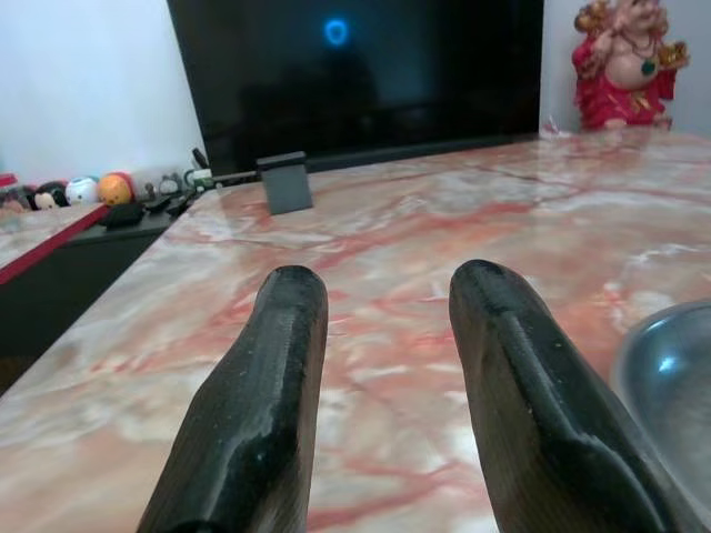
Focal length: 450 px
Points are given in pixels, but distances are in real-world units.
Q1. How far are the spot at pixel (303, 214) and the spot at pixel (82, 356) from each other?
A1. I'd say 335 millimetres.

Q2. is the spot at pixel (438, 252) nearer to camera compared to the spot at pixel (620, 191)
True or false?
A2. true

Q3. Tell me how far into the scene the spot at pixel (303, 214) sits, measured from the camera.
A3. Maybe 625 millimetres.

Q4. Ranking the spot at pixel (383, 423) and the spot at pixel (633, 182) by distance from the camera, which comes out farther?
A4. Probably the spot at pixel (633, 182).

Q5. The spot at pixel (412, 214) and the spot at pixel (82, 356): which one is nearer to the camera?
A5. The spot at pixel (82, 356) is nearer the lens.

Q6. How far is the spot at pixel (438, 252) located from the spot at pixel (620, 191)?
A6. The distance is about 267 millimetres.

